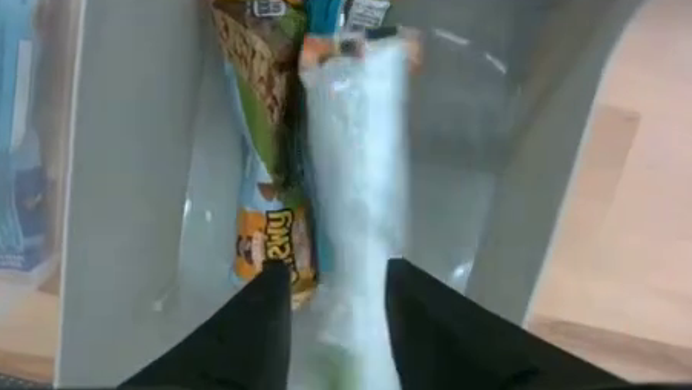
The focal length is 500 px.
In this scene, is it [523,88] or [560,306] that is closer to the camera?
[523,88]

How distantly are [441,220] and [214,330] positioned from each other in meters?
0.146

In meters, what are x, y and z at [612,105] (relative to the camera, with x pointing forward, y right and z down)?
(0.198, 0.101, -0.034)

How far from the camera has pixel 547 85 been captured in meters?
0.170

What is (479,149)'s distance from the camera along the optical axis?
197 mm

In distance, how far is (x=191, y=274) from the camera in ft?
0.706

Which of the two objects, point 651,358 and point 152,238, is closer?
point 152,238

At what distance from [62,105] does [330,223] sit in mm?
123

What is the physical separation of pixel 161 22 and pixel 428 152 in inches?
4.28

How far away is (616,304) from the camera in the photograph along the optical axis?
21.4 centimetres

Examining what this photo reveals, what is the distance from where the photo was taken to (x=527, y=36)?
183 millimetres

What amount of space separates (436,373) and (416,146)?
12.9 centimetres

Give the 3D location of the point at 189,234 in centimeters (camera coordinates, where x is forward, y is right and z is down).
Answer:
(20.8, -6.7, 1.7)

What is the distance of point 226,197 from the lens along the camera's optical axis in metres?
0.205

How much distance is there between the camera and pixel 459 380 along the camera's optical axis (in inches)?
2.85

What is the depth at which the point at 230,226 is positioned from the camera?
0.208 meters

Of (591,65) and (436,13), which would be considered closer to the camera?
(591,65)
